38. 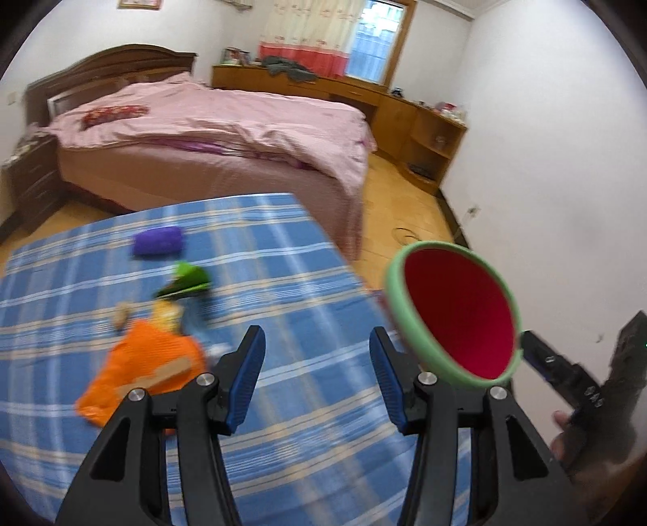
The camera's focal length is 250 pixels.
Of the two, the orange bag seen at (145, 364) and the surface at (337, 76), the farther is the surface at (337, 76).
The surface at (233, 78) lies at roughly 243 cm from the camera.
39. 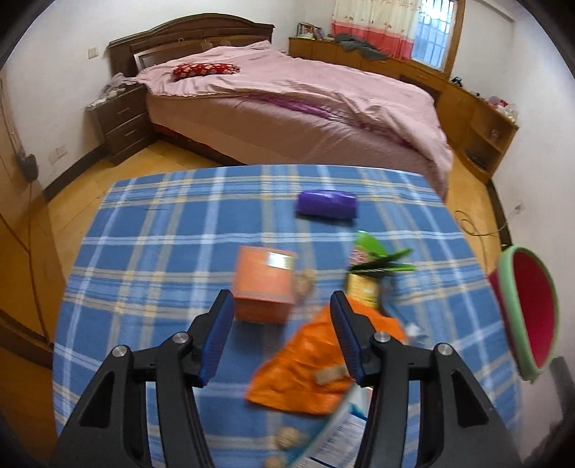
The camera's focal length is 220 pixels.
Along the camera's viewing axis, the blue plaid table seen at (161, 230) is 23 cm out.
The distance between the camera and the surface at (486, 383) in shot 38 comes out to 21 cm.
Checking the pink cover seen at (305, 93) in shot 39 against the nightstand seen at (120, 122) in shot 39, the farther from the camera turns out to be the nightstand.
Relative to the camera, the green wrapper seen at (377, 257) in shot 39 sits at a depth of 19 cm.
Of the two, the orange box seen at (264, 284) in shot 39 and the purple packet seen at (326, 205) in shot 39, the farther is the purple packet.
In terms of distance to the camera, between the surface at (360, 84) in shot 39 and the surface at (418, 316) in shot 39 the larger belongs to the surface at (360, 84) in shot 39.
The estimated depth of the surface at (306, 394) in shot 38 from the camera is 19 cm.
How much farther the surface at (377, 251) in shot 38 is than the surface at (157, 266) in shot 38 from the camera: 109 cm.
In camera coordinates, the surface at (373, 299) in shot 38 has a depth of 29 cm.
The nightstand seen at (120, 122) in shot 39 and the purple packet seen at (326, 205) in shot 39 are 166 cm apart.
